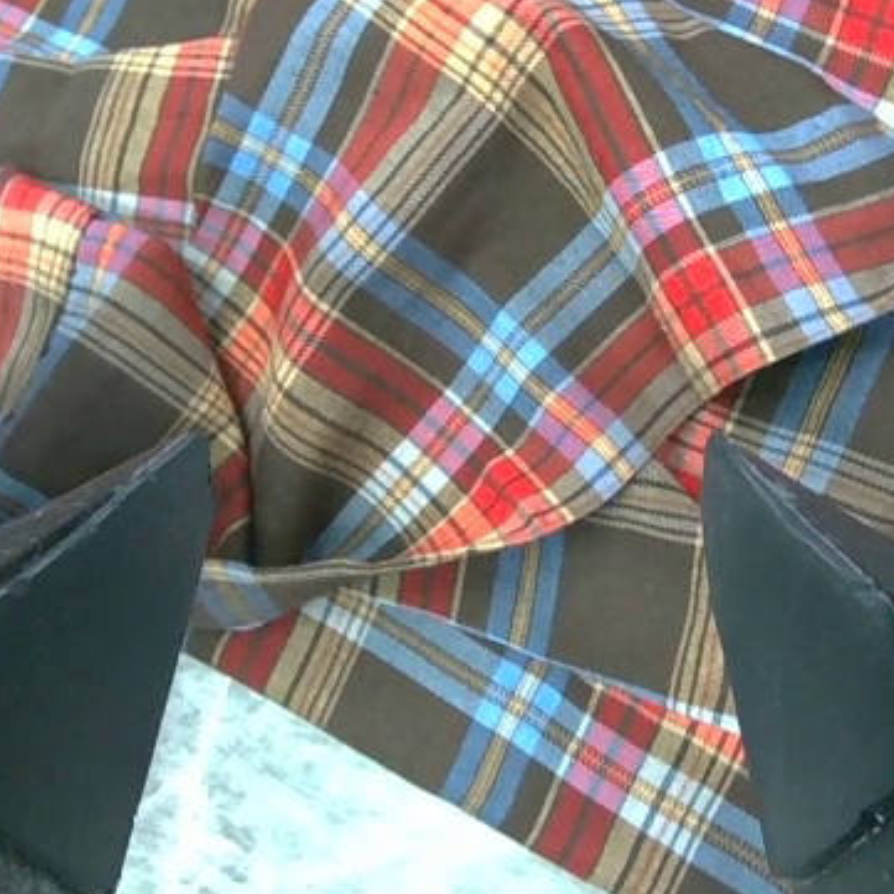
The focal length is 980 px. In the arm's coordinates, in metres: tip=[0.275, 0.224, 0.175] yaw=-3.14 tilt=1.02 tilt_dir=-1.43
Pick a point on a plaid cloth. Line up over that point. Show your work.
Plaid cloth: pixel (469, 137)
Going straight down, the gripper lands at: (578, 467)
Error right in the image: about -0.027 m
Error up in the image: about 0.094 m
Image right, in the arm's axes = (cos(yaw), sin(yaw)) = (cos(-3.14), sin(-3.14)) = (-1.000, -0.002)
Image up, in the arm's axes = (-sin(yaw), cos(yaw)) = (0.002, -1.000)
Move = error right * image right + error up * image up = -0.027 * (-1.000, -0.002) + 0.094 * (0.002, -1.000) = (0.027, -0.094) m
Target = tip + move = (0.275, 0.224) + (0.027, -0.094) = (0.302, 0.130) m
Length of the move = sqrt(0.027^2 + (-0.094)^2) = 0.098 m
Lined up to begin with (within 0.02 m)? 0.098 >= 0.02, so no
